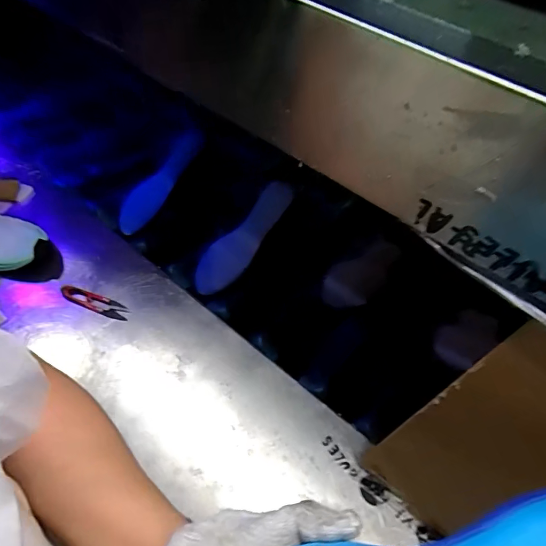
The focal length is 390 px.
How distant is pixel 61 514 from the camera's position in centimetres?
26.2

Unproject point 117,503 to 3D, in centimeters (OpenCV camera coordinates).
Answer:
(-10.6, 15.7, 26.4)

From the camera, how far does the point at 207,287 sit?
0.647 meters

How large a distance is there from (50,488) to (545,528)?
0.302 metres

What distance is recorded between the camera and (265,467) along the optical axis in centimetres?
44.7

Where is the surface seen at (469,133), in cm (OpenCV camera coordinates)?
(9.6, -6.8, 19.0)

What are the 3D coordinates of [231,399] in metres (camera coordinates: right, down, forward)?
(-0.053, 0.160, 0.492)

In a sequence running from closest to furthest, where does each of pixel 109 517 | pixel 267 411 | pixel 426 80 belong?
pixel 426 80, pixel 109 517, pixel 267 411

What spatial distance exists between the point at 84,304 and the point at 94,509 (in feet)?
1.137

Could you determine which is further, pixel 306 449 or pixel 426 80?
pixel 306 449

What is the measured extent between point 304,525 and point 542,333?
0.183 meters

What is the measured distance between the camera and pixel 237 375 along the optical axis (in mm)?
512

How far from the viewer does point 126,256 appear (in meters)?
0.620

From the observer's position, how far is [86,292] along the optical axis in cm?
56.0

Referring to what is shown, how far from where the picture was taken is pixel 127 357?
0.510m

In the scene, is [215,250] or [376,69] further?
[215,250]

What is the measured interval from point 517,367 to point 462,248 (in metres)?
0.091

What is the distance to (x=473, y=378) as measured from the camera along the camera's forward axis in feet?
0.922

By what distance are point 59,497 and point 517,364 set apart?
318mm

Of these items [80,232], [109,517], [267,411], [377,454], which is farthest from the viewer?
[80,232]

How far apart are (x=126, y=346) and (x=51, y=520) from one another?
27.0 centimetres

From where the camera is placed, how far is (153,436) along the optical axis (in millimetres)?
457
